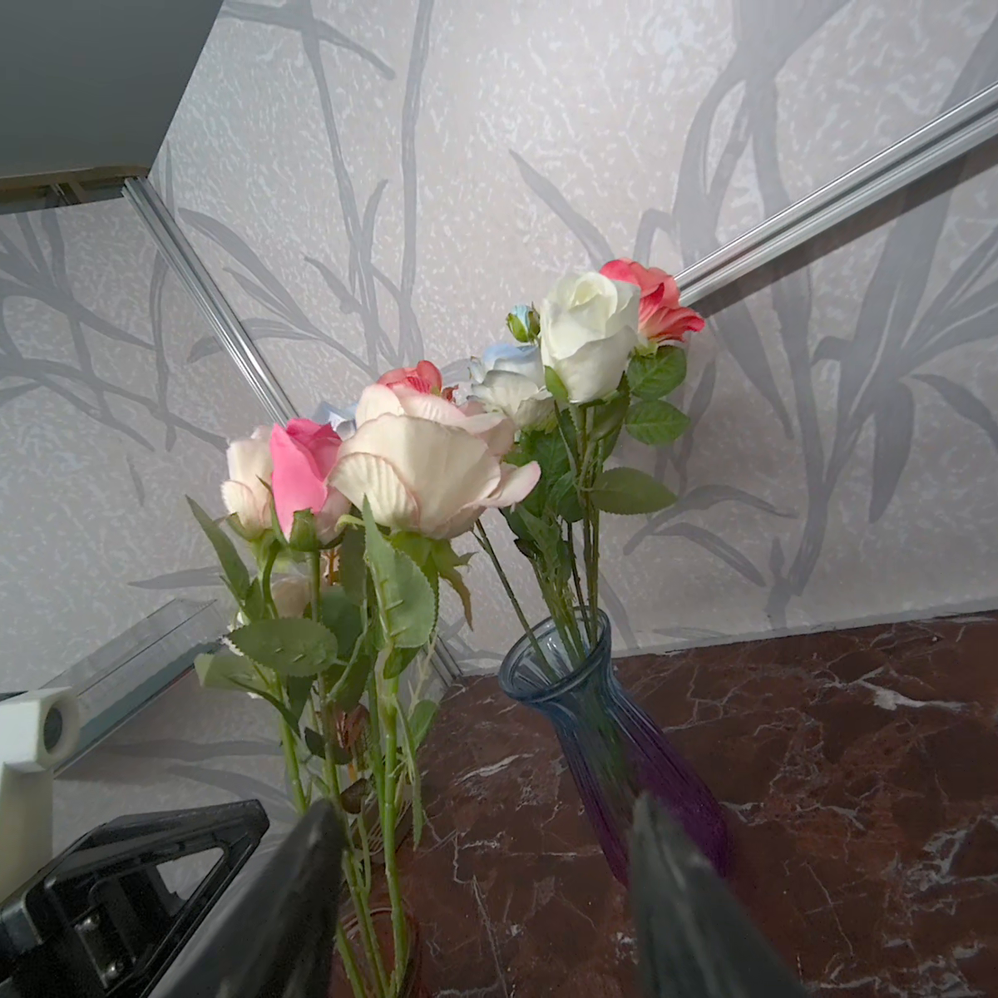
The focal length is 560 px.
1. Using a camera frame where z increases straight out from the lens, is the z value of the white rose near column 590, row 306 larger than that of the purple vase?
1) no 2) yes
1
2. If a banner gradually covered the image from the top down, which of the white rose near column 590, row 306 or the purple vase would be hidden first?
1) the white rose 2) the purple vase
1
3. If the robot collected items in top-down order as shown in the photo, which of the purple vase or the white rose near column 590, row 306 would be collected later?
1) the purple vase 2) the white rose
1
